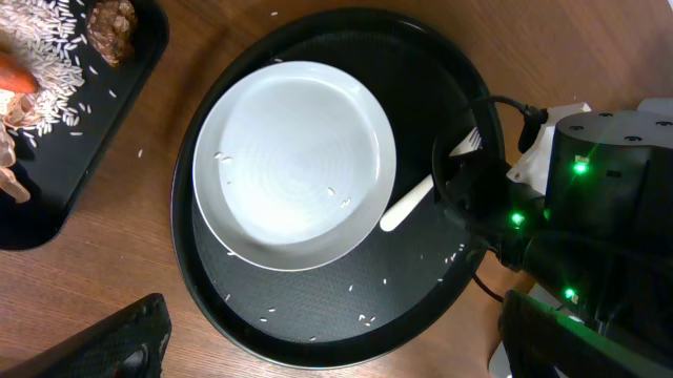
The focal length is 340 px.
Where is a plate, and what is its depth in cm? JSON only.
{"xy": [292, 172], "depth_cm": 31.9}
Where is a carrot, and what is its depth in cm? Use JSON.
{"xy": [17, 79], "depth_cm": 21.8}
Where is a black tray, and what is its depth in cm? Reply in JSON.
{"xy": [55, 167], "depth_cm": 24.5}
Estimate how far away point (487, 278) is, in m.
0.473
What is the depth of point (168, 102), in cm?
26.7
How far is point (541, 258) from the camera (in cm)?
23.1
